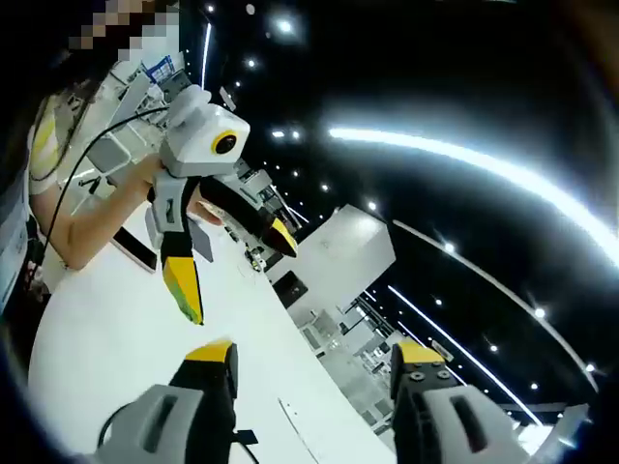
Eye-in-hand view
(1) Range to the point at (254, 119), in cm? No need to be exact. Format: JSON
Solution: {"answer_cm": 459}
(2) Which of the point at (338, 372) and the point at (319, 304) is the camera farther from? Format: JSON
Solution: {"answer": "point at (319, 304)"}
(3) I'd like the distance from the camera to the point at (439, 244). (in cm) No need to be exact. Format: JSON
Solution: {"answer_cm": 242}
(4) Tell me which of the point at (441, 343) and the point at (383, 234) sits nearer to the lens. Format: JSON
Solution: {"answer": "point at (383, 234)"}
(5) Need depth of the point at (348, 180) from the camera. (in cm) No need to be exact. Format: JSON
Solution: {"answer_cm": 378}
